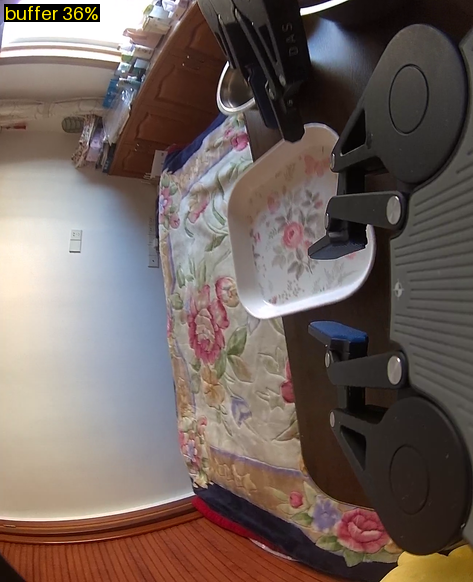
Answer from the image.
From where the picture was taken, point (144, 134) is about 148.1 centimeters away.
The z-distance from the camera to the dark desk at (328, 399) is 20.2 centimeters.
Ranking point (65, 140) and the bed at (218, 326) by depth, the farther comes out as point (65, 140).
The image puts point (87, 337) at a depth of 148.7 centimeters.
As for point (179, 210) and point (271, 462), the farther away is point (179, 210).
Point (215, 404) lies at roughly 82.8 centimeters from the camera.
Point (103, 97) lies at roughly 136.2 centimeters from the camera.
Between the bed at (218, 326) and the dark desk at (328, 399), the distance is 64.4 centimeters.
